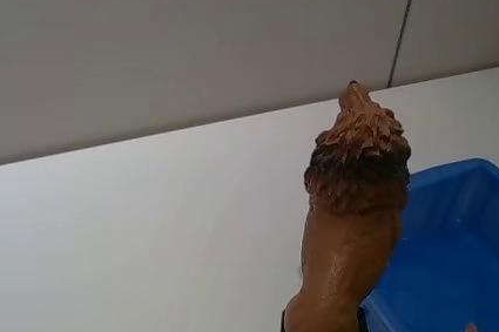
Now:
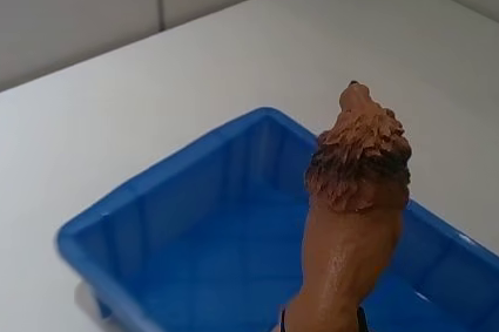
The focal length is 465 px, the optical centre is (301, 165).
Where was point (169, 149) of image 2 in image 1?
hidden
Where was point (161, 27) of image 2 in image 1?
[389, 84]
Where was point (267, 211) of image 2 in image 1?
[462, 251]
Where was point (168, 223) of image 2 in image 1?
hidden
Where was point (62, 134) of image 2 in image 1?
[305, 151]
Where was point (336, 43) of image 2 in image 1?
out of view
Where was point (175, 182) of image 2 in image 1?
hidden
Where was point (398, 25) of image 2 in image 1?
out of view
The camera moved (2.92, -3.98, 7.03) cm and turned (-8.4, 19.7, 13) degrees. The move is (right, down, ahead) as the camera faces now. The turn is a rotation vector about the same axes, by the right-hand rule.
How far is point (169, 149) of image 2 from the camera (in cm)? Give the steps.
In image 1: hidden, so can't triangulate
Estimated depth ≈ 39.7 cm
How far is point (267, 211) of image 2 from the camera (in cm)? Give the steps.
In image 1: (462, 251)
Lens distortion: small
With the camera's turn undone = (462, 251) rotated by (8.4, -19.7, -13) degrees = (303, 161)
Shift in y = 161 - 211 = -50 px
Pixels from centre = 161 - 165 = -4 px
Depth = (focal length * move down - pixels from centre * move ahead) / shift = (465 * (-3.98) - (-4) * 7.03) / (-50) = (-1850.7 - (-28.12)) / (-50) = -1822.58 / (-50) = 36.5 cm
